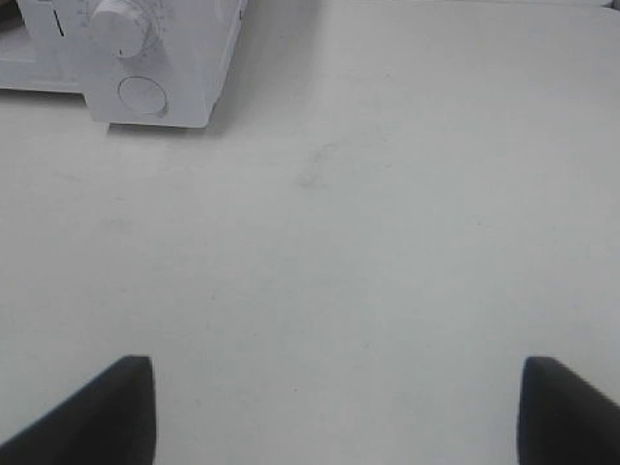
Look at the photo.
I can touch the microwave located at 121,25 with my fingertips by moving 5.4 in to the left, 1.8 in up and 14.1 in forward.
